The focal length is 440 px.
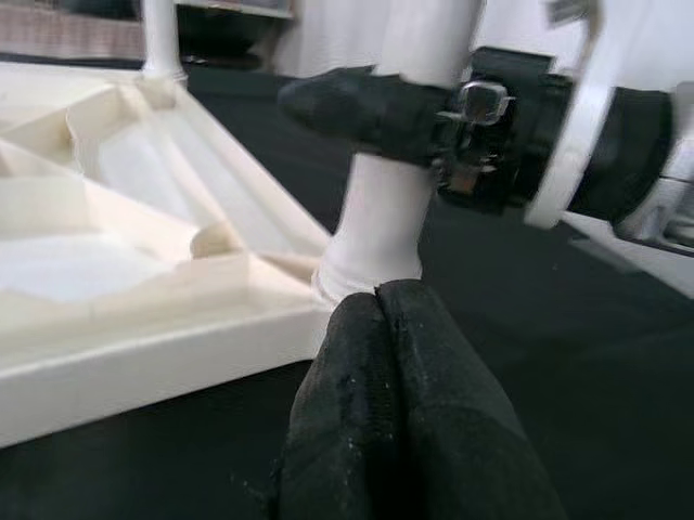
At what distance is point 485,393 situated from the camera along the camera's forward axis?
0.061 m

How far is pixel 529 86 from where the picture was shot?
0.156 m

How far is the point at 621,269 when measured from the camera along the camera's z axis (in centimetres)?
48.6

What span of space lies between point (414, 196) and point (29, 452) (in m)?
0.190

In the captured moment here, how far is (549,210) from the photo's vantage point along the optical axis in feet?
0.560

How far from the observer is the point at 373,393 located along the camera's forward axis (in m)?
0.062

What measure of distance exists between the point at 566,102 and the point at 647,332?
31.9 centimetres

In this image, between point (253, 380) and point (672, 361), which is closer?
point (253, 380)

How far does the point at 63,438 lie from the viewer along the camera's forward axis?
0.185 m

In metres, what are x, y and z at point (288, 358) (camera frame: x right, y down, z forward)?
(-0.029, 0.046, 0.216)

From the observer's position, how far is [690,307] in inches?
17.42

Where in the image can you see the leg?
(380, 217)

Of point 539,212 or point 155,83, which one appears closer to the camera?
point 539,212

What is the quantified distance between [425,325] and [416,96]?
4.60 inches

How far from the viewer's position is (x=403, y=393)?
2.57 inches

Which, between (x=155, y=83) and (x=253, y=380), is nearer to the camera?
(x=253, y=380)

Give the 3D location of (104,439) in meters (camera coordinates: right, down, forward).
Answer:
(-0.104, 0.075, 0.188)

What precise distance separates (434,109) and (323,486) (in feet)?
0.465
